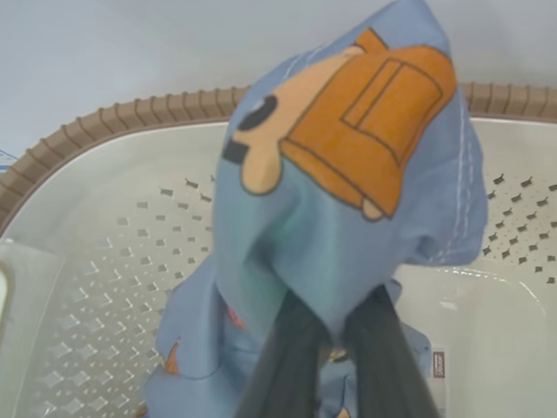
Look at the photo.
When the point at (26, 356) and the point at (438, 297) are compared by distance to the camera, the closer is the point at (26, 356).
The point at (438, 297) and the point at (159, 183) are 16 centimetres apart.
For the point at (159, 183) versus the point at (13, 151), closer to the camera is the point at (159, 183).
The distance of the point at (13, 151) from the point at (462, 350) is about 28 centimetres.
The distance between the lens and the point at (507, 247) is 18 centimetres.
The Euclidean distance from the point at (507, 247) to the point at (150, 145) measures 17 centimetres.
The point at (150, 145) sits 15 centimetres from the camera.
